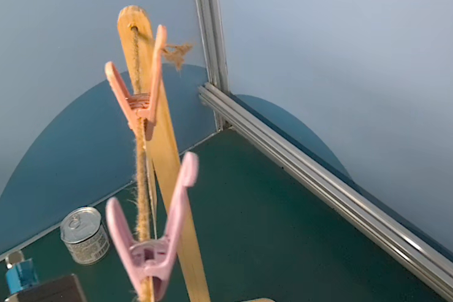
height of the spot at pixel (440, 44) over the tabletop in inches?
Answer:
About 12.2 in
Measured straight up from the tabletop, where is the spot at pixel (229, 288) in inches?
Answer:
About 0.0 in
